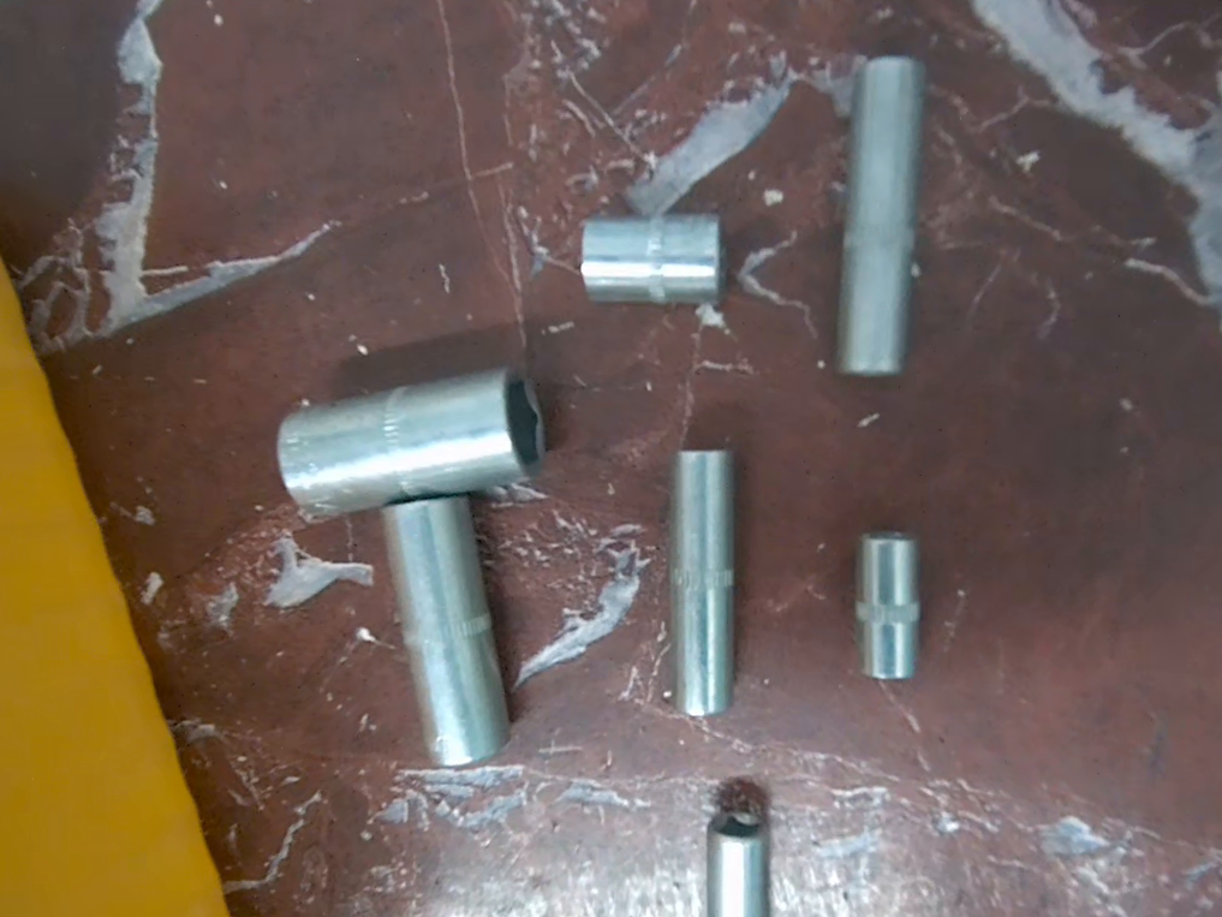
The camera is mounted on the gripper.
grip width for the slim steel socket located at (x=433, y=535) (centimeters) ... 1.7
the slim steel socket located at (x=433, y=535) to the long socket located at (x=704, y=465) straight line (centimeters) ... 5.3
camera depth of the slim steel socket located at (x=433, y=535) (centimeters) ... 15.4
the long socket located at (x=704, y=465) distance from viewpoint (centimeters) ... 14.7
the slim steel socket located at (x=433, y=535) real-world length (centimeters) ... 4.8
